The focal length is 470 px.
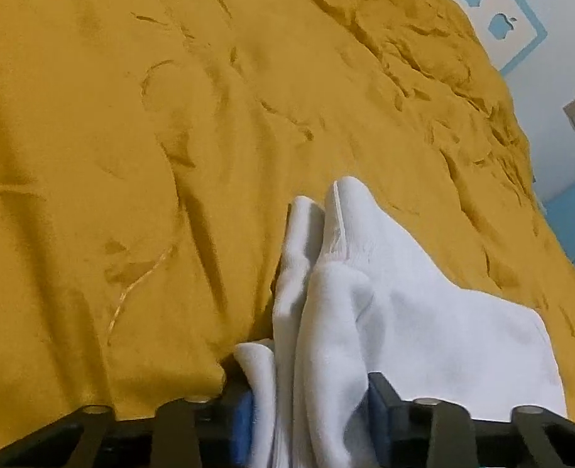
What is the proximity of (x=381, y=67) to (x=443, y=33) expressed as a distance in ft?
1.897

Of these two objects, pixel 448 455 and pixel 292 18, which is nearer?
pixel 448 455

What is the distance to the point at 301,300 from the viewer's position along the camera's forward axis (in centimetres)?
15.9

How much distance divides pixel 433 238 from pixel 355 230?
0.550 feet

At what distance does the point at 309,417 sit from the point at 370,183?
0.205 m

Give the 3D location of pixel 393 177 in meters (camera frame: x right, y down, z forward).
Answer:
(0.080, -0.043, 0.350)

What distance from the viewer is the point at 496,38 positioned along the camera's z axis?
1.506 meters

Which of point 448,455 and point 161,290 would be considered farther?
point 161,290

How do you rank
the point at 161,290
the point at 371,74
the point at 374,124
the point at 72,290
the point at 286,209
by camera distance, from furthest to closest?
the point at 371,74, the point at 374,124, the point at 286,209, the point at 161,290, the point at 72,290

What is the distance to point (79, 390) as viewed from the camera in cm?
9.5

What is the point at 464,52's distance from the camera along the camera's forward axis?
1.108m

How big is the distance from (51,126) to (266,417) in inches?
4.18

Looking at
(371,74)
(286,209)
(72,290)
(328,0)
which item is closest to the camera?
(72,290)

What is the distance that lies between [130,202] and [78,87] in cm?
4.9

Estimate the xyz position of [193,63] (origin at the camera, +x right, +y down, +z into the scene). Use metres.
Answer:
(-0.047, -0.085, 0.220)

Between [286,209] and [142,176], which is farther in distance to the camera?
[286,209]

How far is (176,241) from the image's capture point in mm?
144

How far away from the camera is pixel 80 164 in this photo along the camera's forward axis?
5.09 inches

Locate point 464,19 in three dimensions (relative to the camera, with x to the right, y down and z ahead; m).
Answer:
(0.511, -0.650, 1.223)

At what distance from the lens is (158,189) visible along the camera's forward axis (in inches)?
5.91

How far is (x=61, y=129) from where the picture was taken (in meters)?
0.130

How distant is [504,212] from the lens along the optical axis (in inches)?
23.39

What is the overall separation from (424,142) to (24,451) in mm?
501
